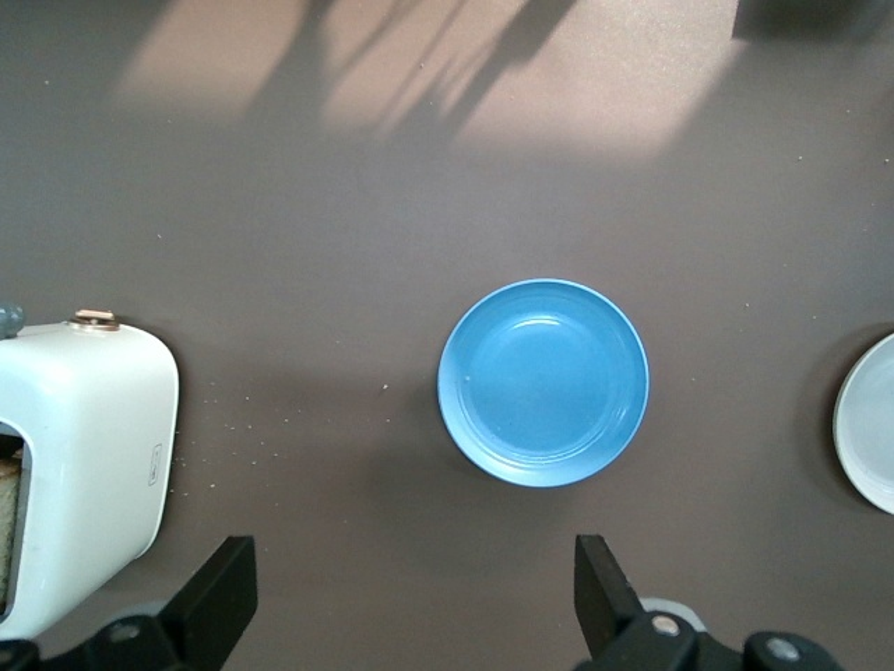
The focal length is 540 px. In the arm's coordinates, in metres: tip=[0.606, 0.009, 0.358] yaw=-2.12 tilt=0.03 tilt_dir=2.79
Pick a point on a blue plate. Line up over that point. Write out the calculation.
Blue plate: pixel (545, 369)
Spot straight below the gripper: (438, 364)
Gap right in the image ≈ 0.103 m
Gap up in the image ≈ -0.010 m
Image right, in the arm's axes = (cos(yaw), sin(yaw)) = (cos(-2.12), sin(-2.12)) = (-0.522, -0.853)
Image up, in the arm's axes = (-sin(yaw), cos(yaw)) = (0.853, -0.522)
Move = gap right × image right + gap up × image up = 0.103 × (-0.522, -0.853) + (-0.010) × (0.853, -0.522) = (-0.062, -0.083) m
New position = tip + move = (0.606, 0.009) + (-0.062, -0.083) = (0.544, -0.074) m
Distance to move = √((-0.062)² + (-0.083)²) = 0.104 m
Lined up before moving (within 0.02 m)? 0.104 ≥ 0.02, so no
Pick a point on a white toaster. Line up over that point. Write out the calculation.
White toaster: pixel (88, 383)
Spot straight below the gripper: (438, 364)
Gap right in the image ≈ -0.249 m
Gap up in the image ≈ 0.010 m (measured parallel to the ground, though from here the point appears below the landing spot)
Image right, in the arm's axes = (cos(yaw), sin(yaw)) = (cos(-2.12), sin(-2.12)) = (-0.522, -0.853)
Image up, in the arm's axes = (-sin(yaw), cos(yaw)) = (0.853, -0.522)
Move = gap right × image right + gap up × image up = -0.249 × (-0.522, -0.853) + 0.010 × (0.853, -0.522) = (0.139, 0.207) m
New position = tip + move = (0.606, 0.009) + (0.139, 0.207) = (0.745, 0.216) m
Distance to move = √(0.139² + 0.207²) = 0.249 m
Lined up before moving (within 0.02 m)? 0.249 ≥ 0.02, so no
